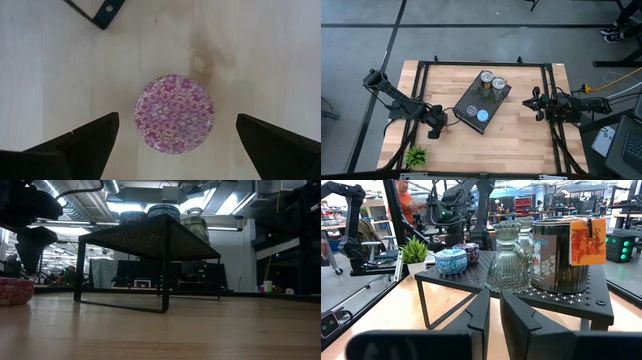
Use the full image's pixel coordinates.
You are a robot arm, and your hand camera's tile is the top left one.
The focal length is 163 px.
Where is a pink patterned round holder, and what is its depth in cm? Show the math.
Location: (174, 114)
Opposite edges: (141, 93), (207, 135)
Span in pixels = √((207 - 141)² + (135 - 93)²) = 78 px
True span ≈ 6.0 cm
Depth = focal length × true span / span in pixels = 163 × 6.0 / 78 = 12.5 cm
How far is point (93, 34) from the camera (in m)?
0.15
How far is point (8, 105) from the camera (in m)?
0.16
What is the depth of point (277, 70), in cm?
16.6
